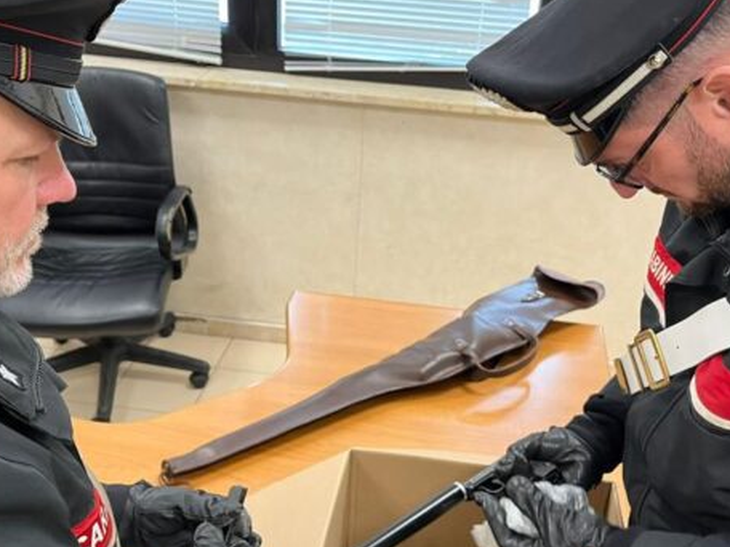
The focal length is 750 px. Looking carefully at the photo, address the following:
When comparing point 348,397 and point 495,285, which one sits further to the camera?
point 495,285

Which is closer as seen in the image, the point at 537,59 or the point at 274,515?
the point at 537,59

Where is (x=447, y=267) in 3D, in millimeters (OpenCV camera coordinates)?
(341, -21, 3103)

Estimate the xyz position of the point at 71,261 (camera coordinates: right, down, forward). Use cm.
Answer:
(-104, -4, 269)

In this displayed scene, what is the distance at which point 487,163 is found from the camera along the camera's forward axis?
2.89 meters

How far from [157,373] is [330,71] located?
1.41 metres

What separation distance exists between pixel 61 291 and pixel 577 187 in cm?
189

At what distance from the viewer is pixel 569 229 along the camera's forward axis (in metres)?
2.95

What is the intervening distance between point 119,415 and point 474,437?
1.81 m

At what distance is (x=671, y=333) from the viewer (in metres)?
1.06

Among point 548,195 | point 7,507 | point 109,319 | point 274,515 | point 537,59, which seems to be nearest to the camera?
point 7,507

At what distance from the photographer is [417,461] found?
118cm

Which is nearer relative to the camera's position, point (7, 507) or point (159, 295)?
point (7, 507)

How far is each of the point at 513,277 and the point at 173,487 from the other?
2.07 m

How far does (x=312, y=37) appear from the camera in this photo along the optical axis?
295 cm

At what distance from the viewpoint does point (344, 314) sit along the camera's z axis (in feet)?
6.22

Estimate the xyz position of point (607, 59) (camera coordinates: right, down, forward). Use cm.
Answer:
(28, -25, 89)

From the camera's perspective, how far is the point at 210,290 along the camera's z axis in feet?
10.9

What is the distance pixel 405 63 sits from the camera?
292 cm

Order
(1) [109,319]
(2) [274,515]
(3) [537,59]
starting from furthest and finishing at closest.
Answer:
(1) [109,319] → (2) [274,515] → (3) [537,59]

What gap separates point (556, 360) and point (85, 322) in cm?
148

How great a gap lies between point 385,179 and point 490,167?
0.41m

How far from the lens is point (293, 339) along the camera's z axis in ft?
5.90
